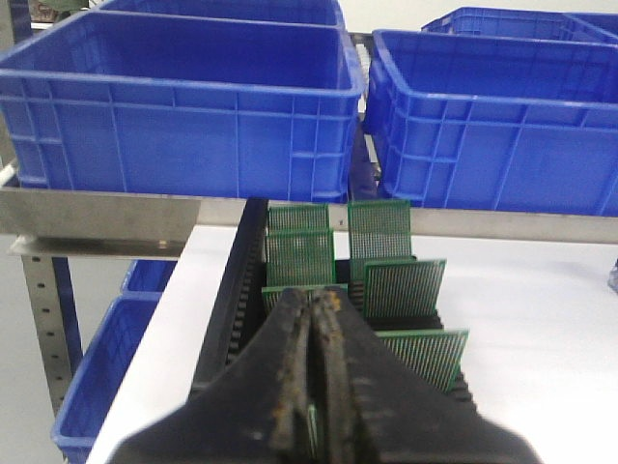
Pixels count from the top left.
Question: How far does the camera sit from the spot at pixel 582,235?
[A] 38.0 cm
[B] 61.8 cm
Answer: [B] 61.8 cm

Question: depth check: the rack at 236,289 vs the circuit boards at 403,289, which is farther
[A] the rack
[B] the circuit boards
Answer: [B] the circuit boards

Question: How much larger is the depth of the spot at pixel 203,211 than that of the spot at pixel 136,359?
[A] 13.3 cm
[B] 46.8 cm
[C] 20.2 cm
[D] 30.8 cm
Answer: [C] 20.2 cm

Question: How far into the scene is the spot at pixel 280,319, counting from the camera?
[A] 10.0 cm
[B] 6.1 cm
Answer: [A] 10.0 cm

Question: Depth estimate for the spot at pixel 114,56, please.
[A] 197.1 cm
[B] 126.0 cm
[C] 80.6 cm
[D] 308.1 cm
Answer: [C] 80.6 cm

